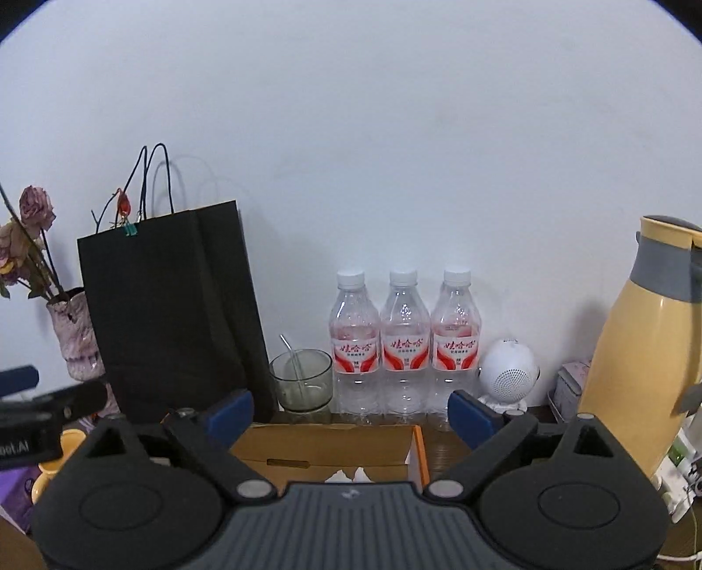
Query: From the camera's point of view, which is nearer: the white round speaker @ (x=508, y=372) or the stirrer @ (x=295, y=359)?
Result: The white round speaker
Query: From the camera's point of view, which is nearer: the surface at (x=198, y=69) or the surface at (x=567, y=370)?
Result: The surface at (x=198, y=69)
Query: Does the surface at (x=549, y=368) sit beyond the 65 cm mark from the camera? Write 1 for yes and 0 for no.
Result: 0
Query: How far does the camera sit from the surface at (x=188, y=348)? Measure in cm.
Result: 36.0 cm
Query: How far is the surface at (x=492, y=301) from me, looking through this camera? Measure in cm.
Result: 40.4 cm
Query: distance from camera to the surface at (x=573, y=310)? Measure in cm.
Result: 39.5 cm
